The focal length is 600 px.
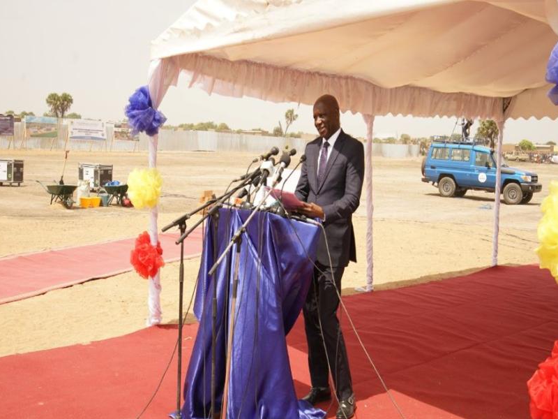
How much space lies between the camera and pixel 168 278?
27.0 feet

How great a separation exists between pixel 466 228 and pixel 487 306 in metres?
8.25

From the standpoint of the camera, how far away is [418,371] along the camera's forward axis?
472cm

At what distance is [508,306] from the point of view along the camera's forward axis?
6.90 meters

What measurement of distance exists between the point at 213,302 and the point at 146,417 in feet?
3.72

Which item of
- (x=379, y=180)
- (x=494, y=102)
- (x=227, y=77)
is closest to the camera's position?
(x=227, y=77)

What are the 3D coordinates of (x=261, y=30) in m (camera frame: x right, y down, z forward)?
(-0.12, -1.30, 4.32)

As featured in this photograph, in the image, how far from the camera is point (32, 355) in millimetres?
4858

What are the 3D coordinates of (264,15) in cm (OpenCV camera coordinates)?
(-11, -141, 431)

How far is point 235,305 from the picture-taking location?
3.16 metres

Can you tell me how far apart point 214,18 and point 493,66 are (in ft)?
11.0

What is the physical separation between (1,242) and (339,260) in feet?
27.8

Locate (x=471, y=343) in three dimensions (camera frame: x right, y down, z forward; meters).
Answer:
(1.77, 1.23, 5.50)

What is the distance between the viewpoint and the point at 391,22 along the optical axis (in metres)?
4.91

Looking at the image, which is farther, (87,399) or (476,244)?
(476,244)

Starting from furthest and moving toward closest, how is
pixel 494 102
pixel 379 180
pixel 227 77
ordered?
pixel 379 180
pixel 494 102
pixel 227 77

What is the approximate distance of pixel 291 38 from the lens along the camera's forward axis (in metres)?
5.07

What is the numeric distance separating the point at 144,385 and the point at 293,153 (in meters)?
2.13

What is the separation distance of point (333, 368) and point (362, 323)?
2347 millimetres

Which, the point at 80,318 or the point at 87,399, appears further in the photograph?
the point at 80,318

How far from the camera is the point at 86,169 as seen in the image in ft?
58.6

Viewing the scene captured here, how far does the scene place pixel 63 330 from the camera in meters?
5.87

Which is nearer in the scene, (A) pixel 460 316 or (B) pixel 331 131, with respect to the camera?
(B) pixel 331 131
